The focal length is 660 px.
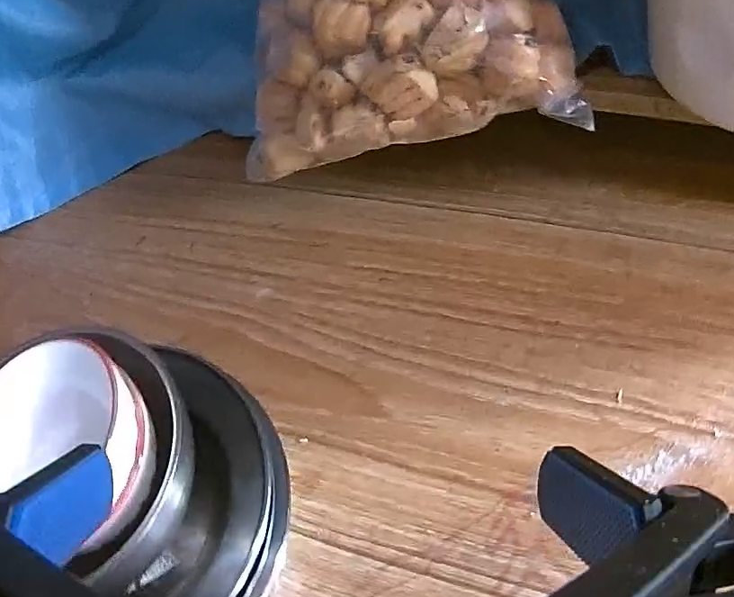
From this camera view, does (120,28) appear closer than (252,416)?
No

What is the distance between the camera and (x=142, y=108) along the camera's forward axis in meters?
0.46

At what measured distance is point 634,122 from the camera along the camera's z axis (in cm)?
38.2

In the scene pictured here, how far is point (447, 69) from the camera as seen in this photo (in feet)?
0.89

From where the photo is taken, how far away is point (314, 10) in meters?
0.28

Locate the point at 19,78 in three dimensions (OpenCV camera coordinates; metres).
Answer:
(-0.260, -0.166, 0.434)

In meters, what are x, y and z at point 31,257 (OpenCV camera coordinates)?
(-0.234, -0.029, 0.425)

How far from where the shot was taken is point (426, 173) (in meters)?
0.39

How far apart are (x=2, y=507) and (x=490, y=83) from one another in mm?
244

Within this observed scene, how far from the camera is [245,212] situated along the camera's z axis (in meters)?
0.40

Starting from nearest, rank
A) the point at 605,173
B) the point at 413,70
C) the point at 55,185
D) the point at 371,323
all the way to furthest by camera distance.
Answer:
1. the point at 413,70
2. the point at 371,323
3. the point at 605,173
4. the point at 55,185

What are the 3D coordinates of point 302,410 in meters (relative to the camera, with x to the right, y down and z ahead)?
(-0.029, 0.050, 0.297)

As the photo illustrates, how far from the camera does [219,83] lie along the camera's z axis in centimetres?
40.3

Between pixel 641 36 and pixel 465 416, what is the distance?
7.97 inches

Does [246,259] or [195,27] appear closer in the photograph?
[246,259]

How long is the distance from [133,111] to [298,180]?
0.490 feet

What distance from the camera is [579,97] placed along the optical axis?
280 millimetres

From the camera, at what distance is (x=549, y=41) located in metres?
0.27

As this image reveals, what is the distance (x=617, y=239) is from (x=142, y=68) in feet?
1.10

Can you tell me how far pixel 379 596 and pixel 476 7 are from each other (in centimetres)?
24.0

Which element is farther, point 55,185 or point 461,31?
point 55,185

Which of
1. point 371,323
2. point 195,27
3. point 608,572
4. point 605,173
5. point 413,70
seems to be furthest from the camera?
point 195,27
